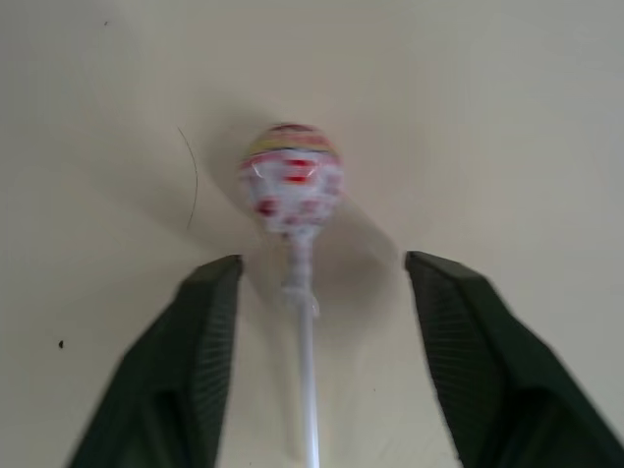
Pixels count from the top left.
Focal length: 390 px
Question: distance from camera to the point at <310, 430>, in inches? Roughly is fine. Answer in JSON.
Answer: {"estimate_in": 4}

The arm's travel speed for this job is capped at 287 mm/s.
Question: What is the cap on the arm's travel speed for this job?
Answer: The arm's travel speed is capped at 287 mm/s.

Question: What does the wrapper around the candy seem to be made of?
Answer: Thin plastic or waxed paper

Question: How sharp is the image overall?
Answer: The image is soft and somewhat blurry, with little fine detail.

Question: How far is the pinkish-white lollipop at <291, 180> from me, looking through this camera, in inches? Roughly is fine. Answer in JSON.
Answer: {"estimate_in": 4}

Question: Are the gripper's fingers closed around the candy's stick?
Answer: No, they are open.

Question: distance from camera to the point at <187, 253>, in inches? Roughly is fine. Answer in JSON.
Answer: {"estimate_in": 4}

